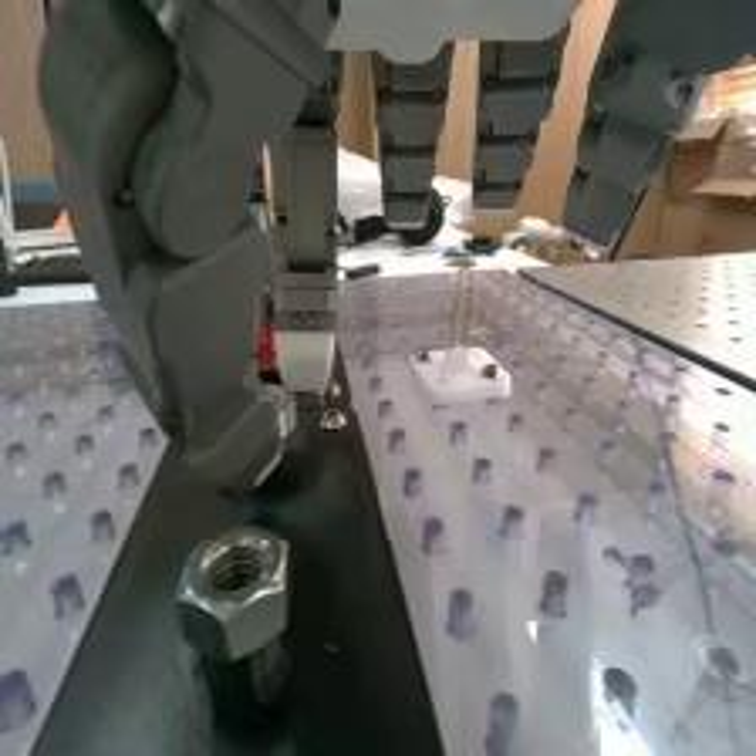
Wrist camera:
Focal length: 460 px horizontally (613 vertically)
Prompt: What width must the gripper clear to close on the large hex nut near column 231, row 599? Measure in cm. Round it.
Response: 2 cm or so.

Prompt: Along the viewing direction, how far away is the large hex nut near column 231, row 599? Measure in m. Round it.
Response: That's 0.08 m.

